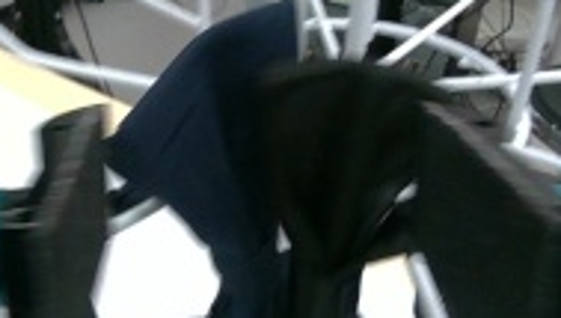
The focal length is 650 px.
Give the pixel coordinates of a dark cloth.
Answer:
(280, 221)

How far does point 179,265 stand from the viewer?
410mm

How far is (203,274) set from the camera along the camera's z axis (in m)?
0.40

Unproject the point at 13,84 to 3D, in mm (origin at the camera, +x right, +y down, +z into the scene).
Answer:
(-263, -73, 606)

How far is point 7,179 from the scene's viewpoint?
47.2 centimetres

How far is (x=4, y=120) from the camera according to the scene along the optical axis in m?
0.54

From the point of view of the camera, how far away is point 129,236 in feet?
1.41

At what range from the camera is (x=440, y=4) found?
1.69 metres

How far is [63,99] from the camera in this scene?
1.922ft

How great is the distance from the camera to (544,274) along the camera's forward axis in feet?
0.26
